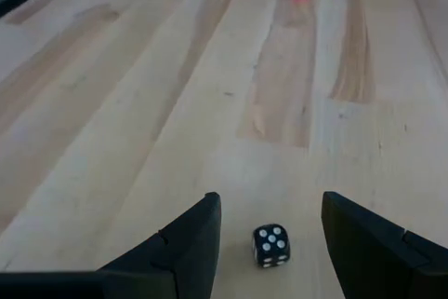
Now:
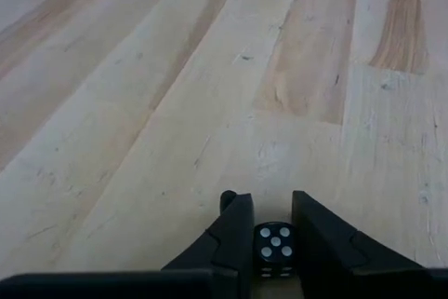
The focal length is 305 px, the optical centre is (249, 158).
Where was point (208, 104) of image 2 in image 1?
[200, 135]
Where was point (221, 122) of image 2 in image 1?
[212, 150]
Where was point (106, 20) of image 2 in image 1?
[104, 61]
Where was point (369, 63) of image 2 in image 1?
[329, 96]
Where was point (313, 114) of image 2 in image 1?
[285, 140]
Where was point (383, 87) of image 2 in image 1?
[340, 116]
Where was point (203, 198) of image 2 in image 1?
hidden
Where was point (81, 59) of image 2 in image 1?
[86, 98]
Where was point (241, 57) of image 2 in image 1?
[224, 93]
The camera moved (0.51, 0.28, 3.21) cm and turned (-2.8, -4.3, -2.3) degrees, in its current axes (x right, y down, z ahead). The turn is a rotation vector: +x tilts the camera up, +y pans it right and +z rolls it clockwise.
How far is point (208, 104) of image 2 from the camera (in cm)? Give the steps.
In image 1: (200, 135)
Lens distortion: small
Corrected for the turn = (200, 135) rotated by (2.8, 4.3, 2.3) degrees = (224, 119)
Shift in x = 224 - 208 = 16 px
Pixels from centre = 224 - 249 = -25 px
Depth = (focal length · move right - pixels from centre · move ahead) / shift = (305 · 0.51 - (-25) · 3.21) / 16 = (155.55 - (-80.25)) / 16 = 235.8 / 16 = 14.7 cm
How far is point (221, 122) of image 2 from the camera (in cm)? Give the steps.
In image 1: (212, 150)
Lens distortion: small
Corrected for the turn = (212, 150) rotated by (2.8, 4.3, 2.3) degrees = (236, 134)
Shift in x = 236 - 221 = 15 px
Pixels from centre = 236 - 249 = -13 px
Depth = (focal length · move right - pixels from centre · move ahead) / shift = (305 · 0.51 - (-13) · 3.21) / 15 = (155.55 - (-41.73)) / 15 = 197.28 / 15 = 13.2 cm
